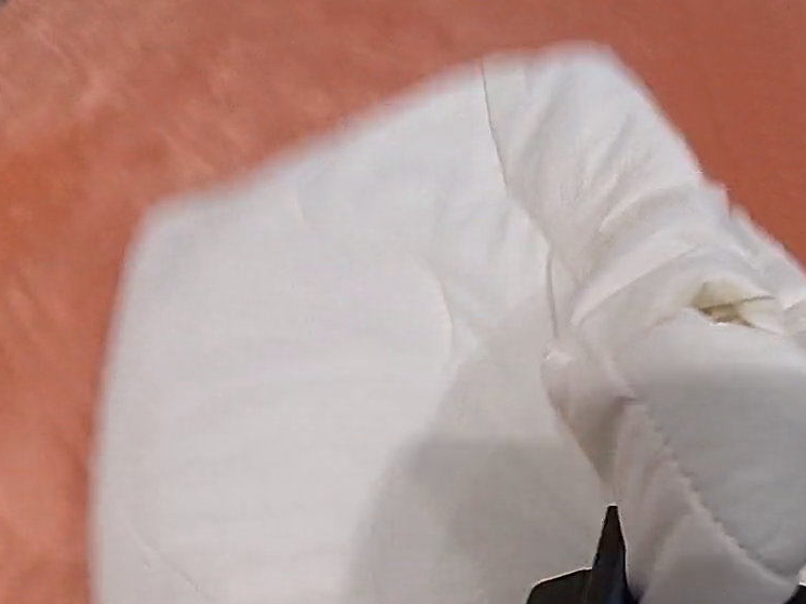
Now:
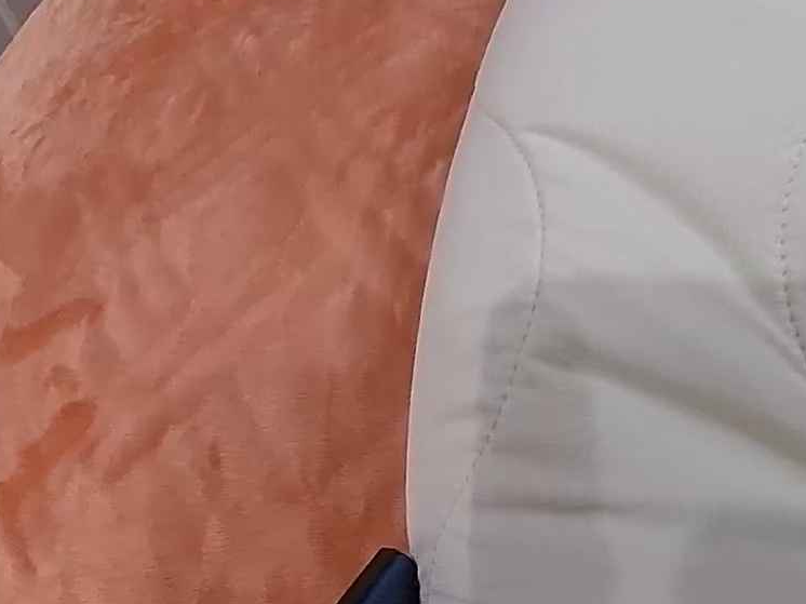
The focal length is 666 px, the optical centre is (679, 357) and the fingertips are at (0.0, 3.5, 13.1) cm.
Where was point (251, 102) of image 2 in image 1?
[30, 365]
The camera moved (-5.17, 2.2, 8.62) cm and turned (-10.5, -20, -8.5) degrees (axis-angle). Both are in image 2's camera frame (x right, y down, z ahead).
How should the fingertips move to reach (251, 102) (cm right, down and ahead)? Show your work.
Match in image 1: (30, 365)
Lens distortion: too large to triangulate
Depth by eye ≈ 23.4 cm
Right of the camera ≈ -18.9 cm
Down from the camera ≈ -11.3 cm
From the fingertips = (right, down, depth) - fingertips = (-18.9, -11.3, 23.4) - (0.0, 3.5, 13.1) = (-18.9, -14.8, 10.3) cm
Between the fingers? no
